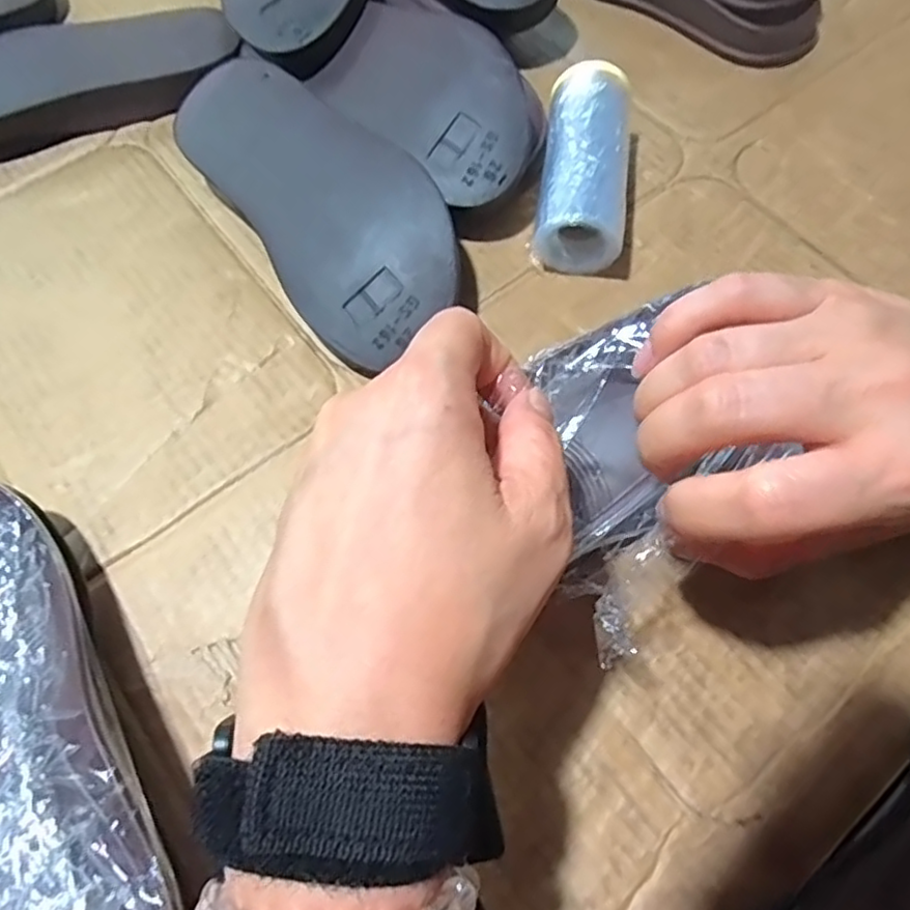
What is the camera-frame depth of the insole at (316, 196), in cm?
32.8
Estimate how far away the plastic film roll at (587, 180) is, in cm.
33.6
